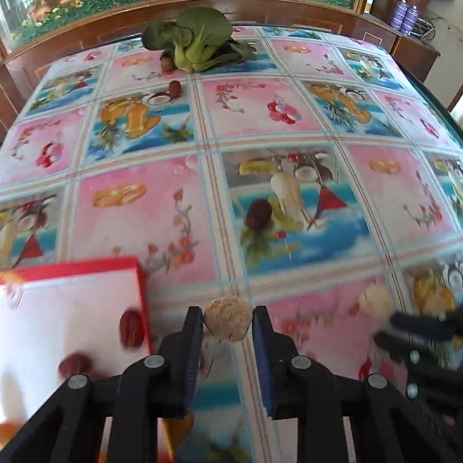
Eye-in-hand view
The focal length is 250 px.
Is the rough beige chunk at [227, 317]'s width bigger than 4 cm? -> nope
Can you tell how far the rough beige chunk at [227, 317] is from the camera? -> approx. 11 cm
